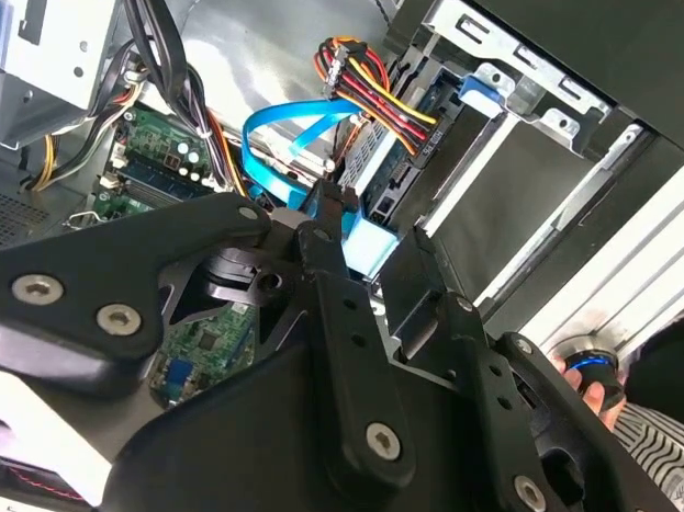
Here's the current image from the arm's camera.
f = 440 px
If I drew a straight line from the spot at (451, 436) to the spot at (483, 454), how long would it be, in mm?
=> 8mm
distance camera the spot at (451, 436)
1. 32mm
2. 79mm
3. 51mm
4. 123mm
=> 2.
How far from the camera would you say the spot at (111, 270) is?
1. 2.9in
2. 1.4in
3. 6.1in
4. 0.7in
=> 1.
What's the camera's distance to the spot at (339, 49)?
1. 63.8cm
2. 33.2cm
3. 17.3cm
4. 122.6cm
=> 3.
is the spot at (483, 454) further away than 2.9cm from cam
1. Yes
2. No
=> 1.
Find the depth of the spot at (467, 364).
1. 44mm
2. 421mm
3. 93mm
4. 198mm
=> 3.
